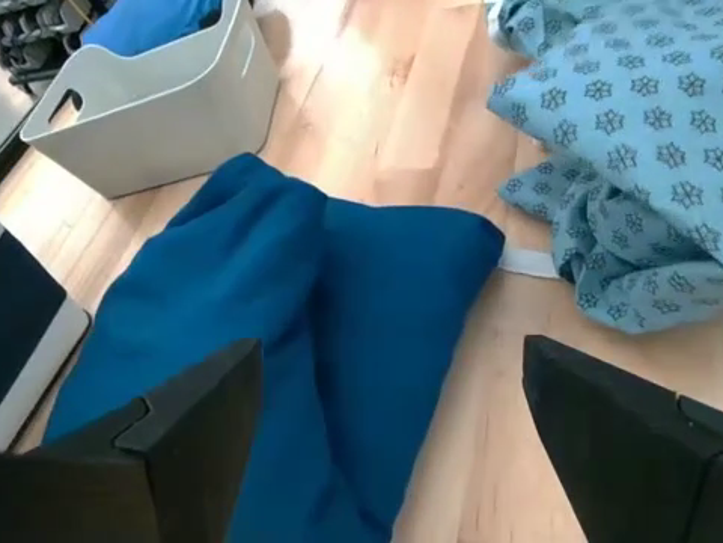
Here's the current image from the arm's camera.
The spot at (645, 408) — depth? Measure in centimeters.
7.1 centimeters, roughly.
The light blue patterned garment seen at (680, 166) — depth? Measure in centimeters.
17.0 centimeters, roughly.
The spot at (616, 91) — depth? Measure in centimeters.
18.6 centimeters, roughly.
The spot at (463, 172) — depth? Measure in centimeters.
31.9 centimeters, roughly.
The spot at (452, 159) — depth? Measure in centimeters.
33.0 centimeters, roughly.
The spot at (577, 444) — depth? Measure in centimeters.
8.5 centimeters, roughly.
